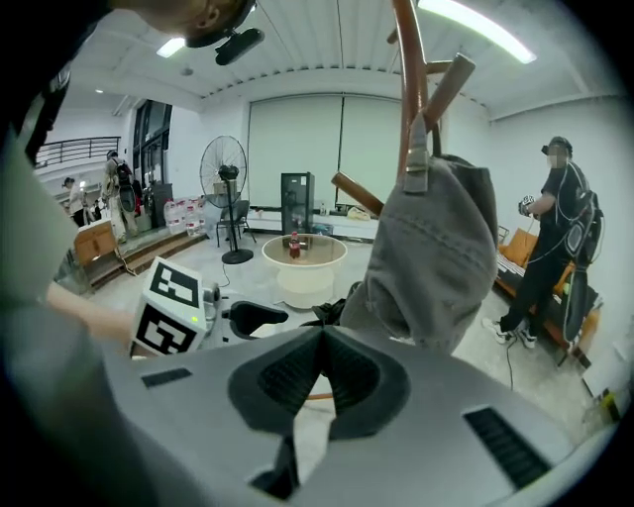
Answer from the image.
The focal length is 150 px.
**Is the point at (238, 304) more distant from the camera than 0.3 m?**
No.

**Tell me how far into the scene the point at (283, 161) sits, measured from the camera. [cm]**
Approximately 244.3 cm.

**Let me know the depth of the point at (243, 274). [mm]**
Approximately 1488 mm.

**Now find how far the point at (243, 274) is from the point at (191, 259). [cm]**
Approximately 98.0 cm.

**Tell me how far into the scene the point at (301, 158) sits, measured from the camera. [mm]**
Approximately 2387 mm.

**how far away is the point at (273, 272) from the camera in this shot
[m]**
Approximately 1.573 m.

